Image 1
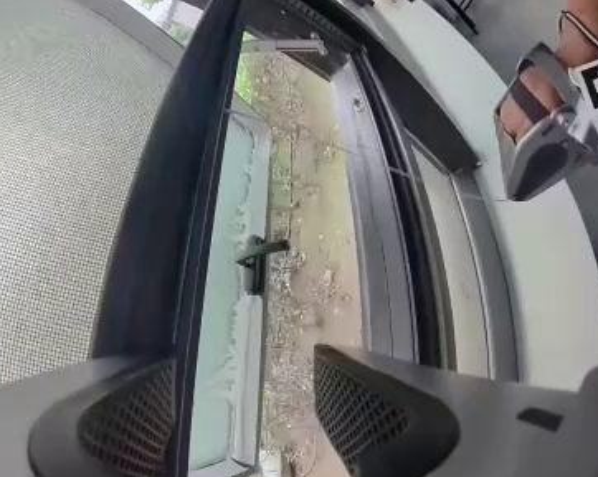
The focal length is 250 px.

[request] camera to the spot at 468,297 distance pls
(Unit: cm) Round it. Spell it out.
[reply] eighty-one centimetres
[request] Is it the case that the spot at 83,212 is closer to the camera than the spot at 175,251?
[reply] no
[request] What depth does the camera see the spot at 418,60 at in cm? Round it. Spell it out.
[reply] one hundred fifteen centimetres
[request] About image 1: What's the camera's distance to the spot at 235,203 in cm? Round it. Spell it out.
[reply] fifty-two centimetres
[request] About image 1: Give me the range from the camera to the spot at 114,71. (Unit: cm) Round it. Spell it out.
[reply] thirty-two centimetres
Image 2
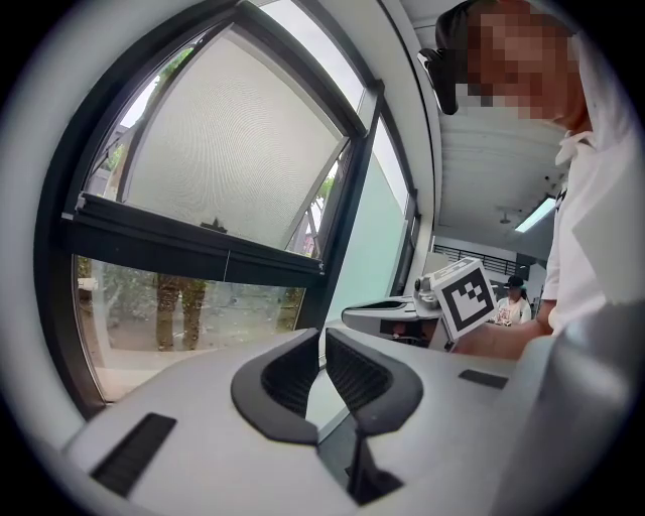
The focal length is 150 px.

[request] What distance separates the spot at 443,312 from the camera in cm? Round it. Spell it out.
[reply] thirteen centimetres
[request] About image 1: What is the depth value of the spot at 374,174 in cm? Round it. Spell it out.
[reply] thirty-nine centimetres
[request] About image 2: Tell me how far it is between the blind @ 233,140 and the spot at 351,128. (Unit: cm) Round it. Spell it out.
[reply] fifty-eight centimetres
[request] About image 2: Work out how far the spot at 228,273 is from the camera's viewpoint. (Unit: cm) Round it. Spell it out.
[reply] thirty-nine centimetres
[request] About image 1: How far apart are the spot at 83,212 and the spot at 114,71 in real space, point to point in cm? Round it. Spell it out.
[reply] twenty-eight centimetres
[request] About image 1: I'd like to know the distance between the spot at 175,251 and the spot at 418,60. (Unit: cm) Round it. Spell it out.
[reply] one hundred fifty-nine centimetres
